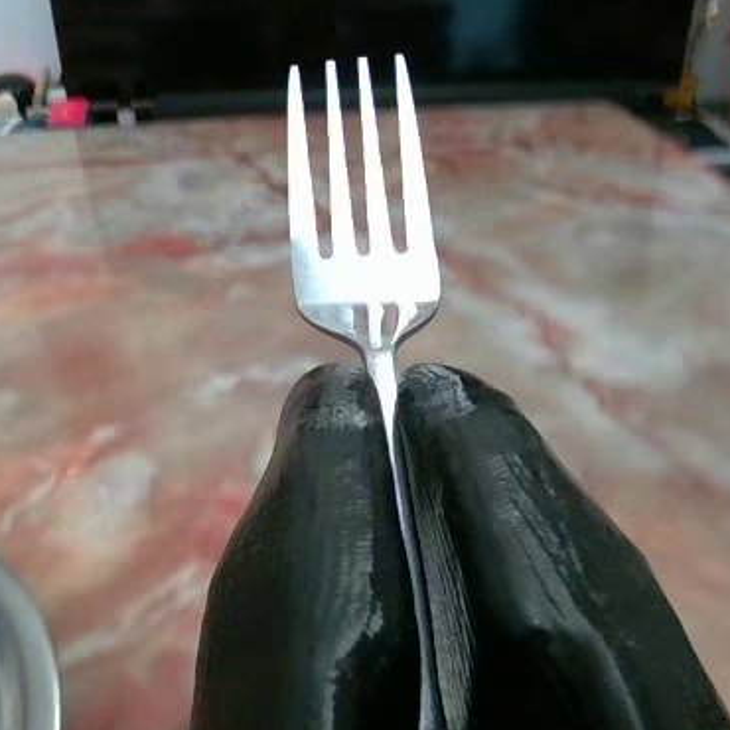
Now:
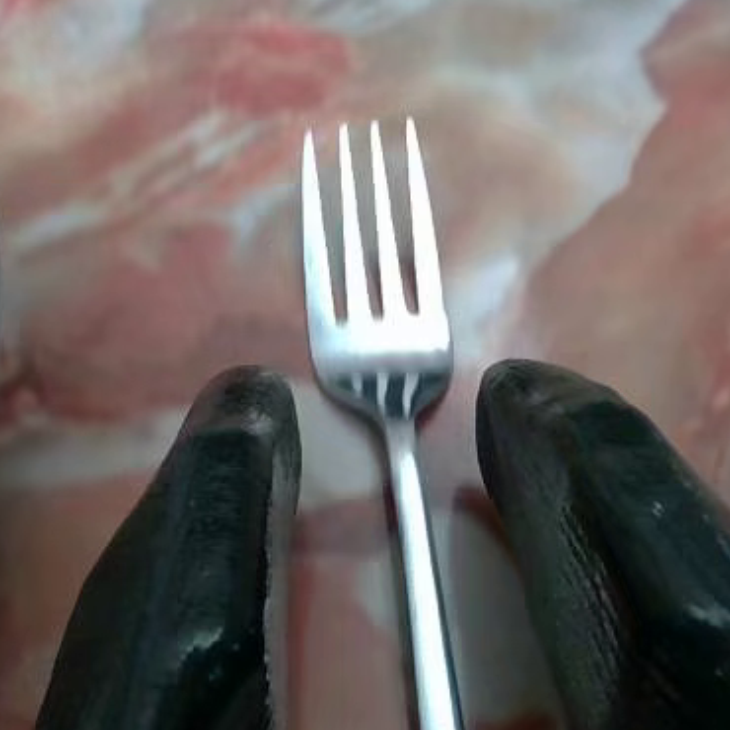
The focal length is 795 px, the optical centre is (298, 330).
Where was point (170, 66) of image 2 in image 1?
[166, 524]
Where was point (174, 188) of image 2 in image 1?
[162, 621]
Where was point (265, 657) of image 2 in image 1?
on the gripper
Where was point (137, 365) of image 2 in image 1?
out of view
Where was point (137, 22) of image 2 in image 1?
[147, 488]
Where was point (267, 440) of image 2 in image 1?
on the gripper
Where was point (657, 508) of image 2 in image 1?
on the gripper
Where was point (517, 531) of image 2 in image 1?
on the gripper
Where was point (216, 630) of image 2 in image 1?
on the gripper
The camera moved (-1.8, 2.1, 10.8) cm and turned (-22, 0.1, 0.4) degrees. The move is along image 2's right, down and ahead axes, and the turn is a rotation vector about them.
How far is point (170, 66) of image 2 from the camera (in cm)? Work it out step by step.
Same point in image 1: (166, 524)
Lens distortion: small
With the camera's turn undone = (166, 524) rotated by (22, -0.1, -0.4) degrees = (167, 215)
Disparity in y = 215 - 66 = 149 px
Pixels from centre = 215 - 330 = -115 px
Depth = (focal length * move down - pixels from centre * move ahead) / disparity = (795 * 2.1 - (-115) * 10.8) / 149 = (1669.5 - (-1242)) / 149 = 2911.5 / 149 = 19.5 cm
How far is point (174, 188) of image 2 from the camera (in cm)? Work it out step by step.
Same point in image 1: (162, 621)
Lens distortion: small
With the camera's turn undone = (162, 621) rotated by (22, -0.1, -0.4) degrees = (170, 305)
Disparity in y = 305 - 188 = 117 px
Pixels from centre = 305 - 330 = -25 px
Depth = (focal length * move down - pixels from centre * move ahead) / disparity = (795 * 2.1 - (-25) * 10.8) / 117 = (1669.5 - (-270)) / 117 = 1939.5 / 117 = 16.6 cm
